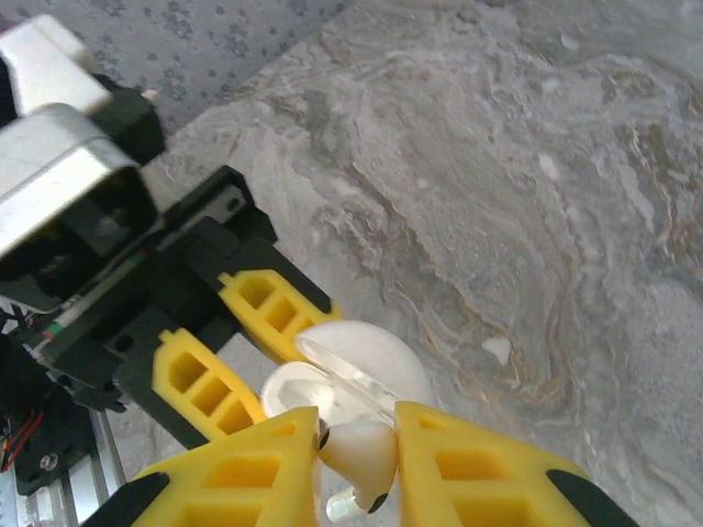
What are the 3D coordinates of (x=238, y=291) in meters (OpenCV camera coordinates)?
(-0.039, 0.009, 0.148)

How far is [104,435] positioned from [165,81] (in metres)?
0.482

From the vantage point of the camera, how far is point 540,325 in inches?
12.26

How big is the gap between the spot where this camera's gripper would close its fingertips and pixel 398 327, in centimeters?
25.5

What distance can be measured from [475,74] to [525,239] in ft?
0.763

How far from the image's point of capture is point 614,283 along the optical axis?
1.020ft

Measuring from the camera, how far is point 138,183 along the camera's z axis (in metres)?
0.108

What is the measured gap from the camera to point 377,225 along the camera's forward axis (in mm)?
407

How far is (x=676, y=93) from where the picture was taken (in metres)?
0.383

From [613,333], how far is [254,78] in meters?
0.561

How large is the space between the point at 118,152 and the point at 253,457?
0.074m

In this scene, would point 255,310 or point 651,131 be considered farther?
point 651,131

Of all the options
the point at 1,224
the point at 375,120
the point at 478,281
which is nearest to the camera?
the point at 1,224

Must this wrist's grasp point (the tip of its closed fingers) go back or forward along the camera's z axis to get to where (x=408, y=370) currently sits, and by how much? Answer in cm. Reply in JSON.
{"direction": "forward", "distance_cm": 2.9}

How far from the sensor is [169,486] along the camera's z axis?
0.061m

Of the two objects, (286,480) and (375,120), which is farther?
(375,120)

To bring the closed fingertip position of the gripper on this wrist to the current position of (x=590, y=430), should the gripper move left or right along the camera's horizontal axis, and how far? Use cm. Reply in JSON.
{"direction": "right", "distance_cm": 14.8}

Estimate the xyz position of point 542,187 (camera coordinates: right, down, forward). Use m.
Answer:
(0.165, -0.067, 0.373)

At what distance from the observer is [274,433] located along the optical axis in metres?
0.078

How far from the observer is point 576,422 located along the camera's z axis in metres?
0.272

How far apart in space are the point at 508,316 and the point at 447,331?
4.6 cm

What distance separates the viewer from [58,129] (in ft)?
0.309

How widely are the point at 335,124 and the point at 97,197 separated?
43.4 centimetres

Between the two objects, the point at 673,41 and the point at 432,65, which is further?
the point at 432,65

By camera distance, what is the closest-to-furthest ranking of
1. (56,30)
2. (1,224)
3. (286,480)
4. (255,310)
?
(286,480), (1,224), (56,30), (255,310)

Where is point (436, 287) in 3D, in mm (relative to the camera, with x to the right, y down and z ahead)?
(69, 19, 354)

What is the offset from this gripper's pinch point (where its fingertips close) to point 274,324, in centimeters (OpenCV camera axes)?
(-2.8, -1.4, 5.5)
